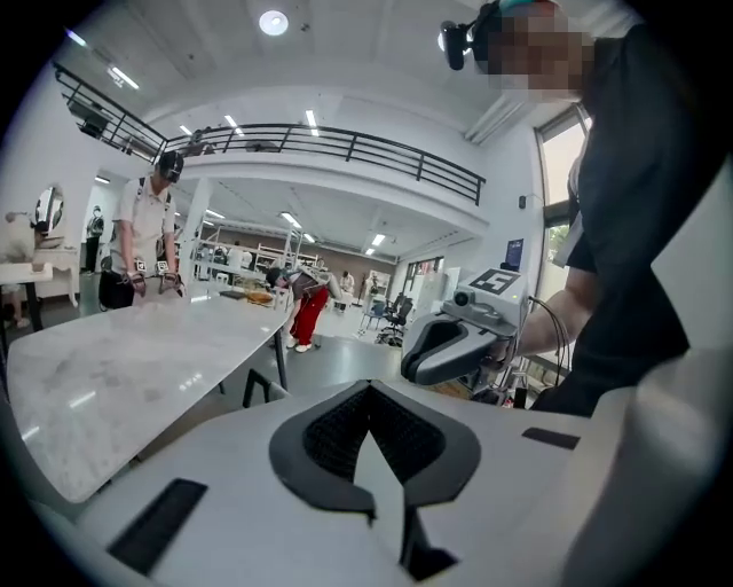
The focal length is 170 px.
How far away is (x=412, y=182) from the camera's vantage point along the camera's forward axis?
2534mm

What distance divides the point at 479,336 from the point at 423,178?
355.1 cm

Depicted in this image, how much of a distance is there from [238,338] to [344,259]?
5.583 m

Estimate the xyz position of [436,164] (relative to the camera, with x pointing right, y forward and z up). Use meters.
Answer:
(1.375, 2.752, 2.560)

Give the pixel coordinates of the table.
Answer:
[116, 368]

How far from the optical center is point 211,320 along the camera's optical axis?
64.1 cm

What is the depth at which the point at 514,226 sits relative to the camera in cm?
207.2

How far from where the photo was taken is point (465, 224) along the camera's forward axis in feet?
8.977

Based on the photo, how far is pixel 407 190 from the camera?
2.574m

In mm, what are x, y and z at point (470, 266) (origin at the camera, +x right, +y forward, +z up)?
(2022, 3048, 570)

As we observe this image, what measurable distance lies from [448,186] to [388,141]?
1424mm

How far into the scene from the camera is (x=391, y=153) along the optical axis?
2.685 m

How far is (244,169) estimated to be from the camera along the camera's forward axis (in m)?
2.322

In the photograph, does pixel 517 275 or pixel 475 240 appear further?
pixel 475 240

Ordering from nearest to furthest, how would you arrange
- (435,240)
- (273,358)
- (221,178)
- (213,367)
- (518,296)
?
(518,296)
(213,367)
(273,358)
(221,178)
(435,240)

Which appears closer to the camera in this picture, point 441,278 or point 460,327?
point 460,327

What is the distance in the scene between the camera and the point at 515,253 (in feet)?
6.640

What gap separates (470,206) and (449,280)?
1432mm
